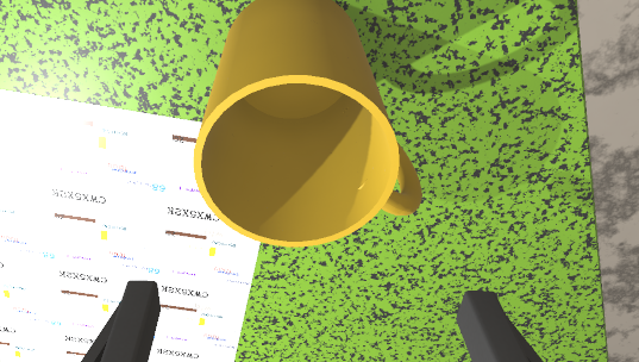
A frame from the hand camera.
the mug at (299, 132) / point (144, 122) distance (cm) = 9.7
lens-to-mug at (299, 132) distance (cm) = 28.3
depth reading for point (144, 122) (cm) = 29.6
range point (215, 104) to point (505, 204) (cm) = 23.9
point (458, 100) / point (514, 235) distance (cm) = 11.8
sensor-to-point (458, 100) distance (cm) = 30.2
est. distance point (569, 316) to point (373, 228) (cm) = 18.2
